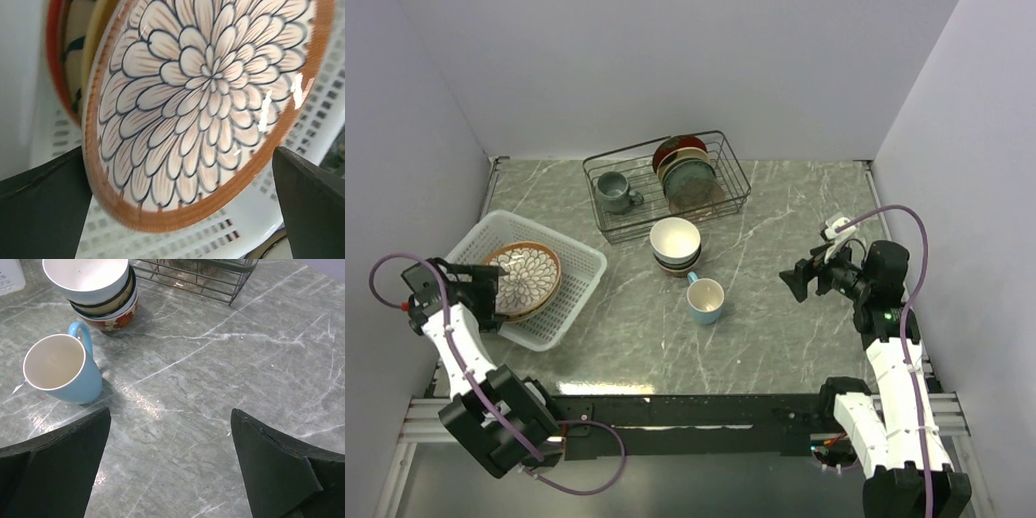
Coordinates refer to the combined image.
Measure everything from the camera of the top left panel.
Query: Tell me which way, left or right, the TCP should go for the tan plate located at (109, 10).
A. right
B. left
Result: B
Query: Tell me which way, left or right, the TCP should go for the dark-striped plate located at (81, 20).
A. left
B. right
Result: A
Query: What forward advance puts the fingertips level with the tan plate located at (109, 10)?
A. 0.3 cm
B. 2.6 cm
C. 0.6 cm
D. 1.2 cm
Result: B
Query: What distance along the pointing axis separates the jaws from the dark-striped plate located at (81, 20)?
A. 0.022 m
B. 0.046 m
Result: B
